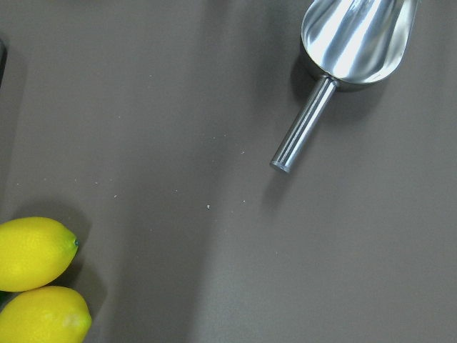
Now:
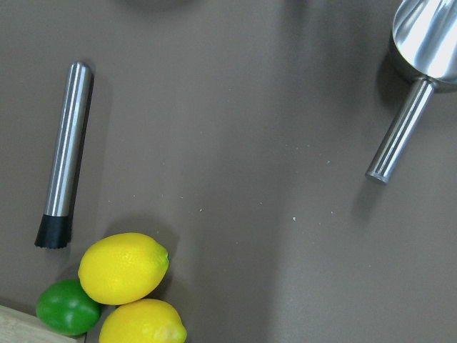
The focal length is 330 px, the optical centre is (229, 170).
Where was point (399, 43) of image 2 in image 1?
[309, 43]
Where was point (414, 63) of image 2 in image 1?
[321, 63]
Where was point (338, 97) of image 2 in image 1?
[255, 91]
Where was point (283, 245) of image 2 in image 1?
[196, 232]
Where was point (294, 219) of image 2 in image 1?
[208, 206]
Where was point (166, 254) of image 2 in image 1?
[73, 239]
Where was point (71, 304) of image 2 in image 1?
out of view
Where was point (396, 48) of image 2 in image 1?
[304, 47]
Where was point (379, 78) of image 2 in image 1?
[293, 75]
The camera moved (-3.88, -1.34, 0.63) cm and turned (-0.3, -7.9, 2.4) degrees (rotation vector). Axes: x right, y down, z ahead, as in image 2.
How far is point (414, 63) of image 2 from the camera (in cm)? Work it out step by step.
Match in image 1: (321, 63)
Lens distortion: small
Without the rotation = (321, 63) rotated by (0.3, 7.9, -2.4) degrees = (368, 51)
Shift in x = 368 - 414 = -46 px
Pixels from centre = 368 - 229 = 139 px
Depth = (focal length × move right - pixels from centre × move ahead) / shift = (330 × (-3.88) - 139 × 0.63) / (-46) = (-1280.4 - 87.57) / (-46) = -1367.97 / (-46) = 29.7 cm
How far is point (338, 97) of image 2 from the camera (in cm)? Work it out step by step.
Match in image 1: (255, 91)
Lens distortion: small
Without the rotation = (255, 91) rotated by (0.3, 7.9, -2.4) degrees = (298, 86)
Shift in x = 298 - 338 = -40 px
Pixels from centre = 298 - 229 = 69 px
Depth = (focal length × move right - pixels from centre × move ahead) / shift = (330 × (-3.88) - 69 × 0.63) / (-40) = (-1280.4 - 43.47) / (-40) = -1323.87 / (-40) = 33.1 cm
